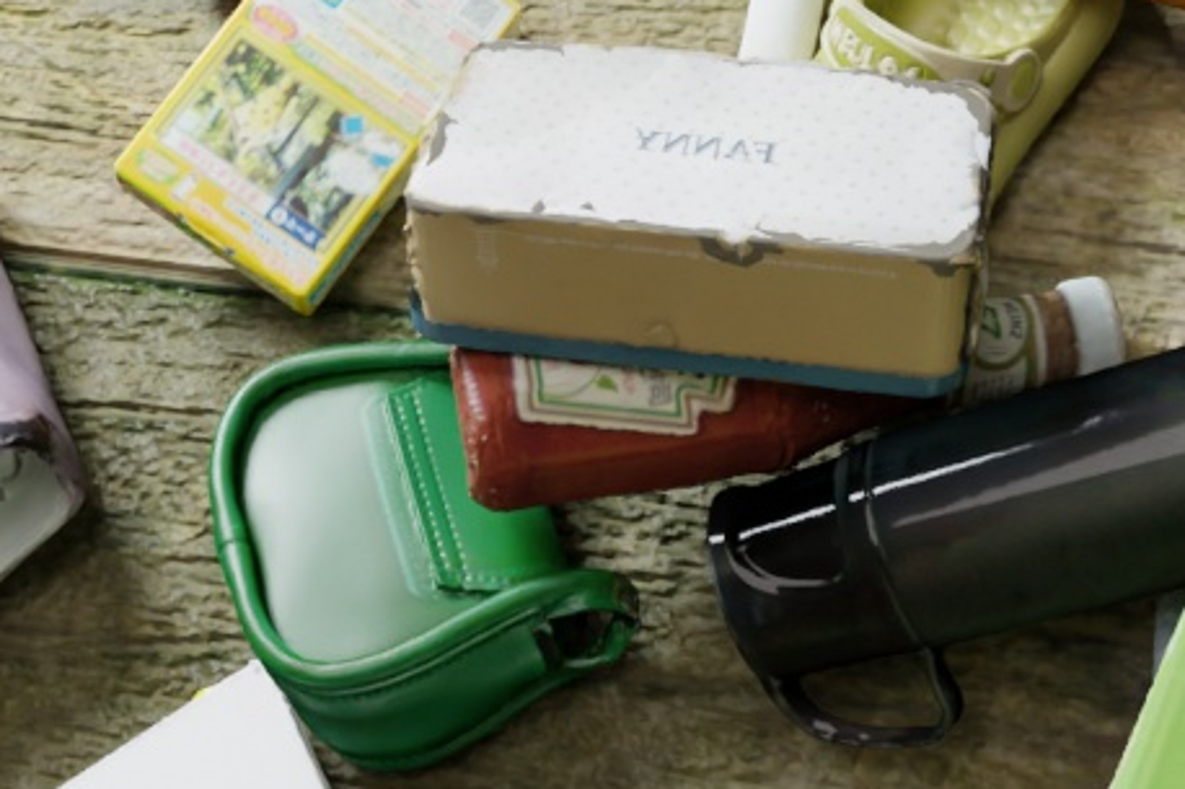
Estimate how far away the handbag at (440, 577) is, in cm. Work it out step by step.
Edges: (261, 370), (513, 718)
Actual size ≈ 13.9 cm
Apparent size = sqrt((513 - 261)^2 + (718 - 370)^2) = 430 px
Focal length ≈ 2370 px
Depth = focal length * actual size / apparent size = 2370 * 13.9 / 430 = 76.6 cm
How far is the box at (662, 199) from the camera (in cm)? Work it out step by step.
Edges: (407, 181), (984, 244)
Actual size ≈ 17.1 cm
Apparent size = sqrt((984 - 407)^2 + (244 - 181)^2) = 580 px
Depth = focal length * actual size / apparent size = 2370 * 17.1 / 580 = 69.9 cm
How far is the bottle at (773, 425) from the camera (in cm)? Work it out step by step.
Edges: (459, 434), (1126, 353)
Actual size ≈ 20.7 cm
Apparent size = sqrt((1126 - 459)^2 + (434 - 353)^2) = 672 px
Depth = focal length * actual size / apparent size = 2370 * 20.7 / 672 = 73.0 cm
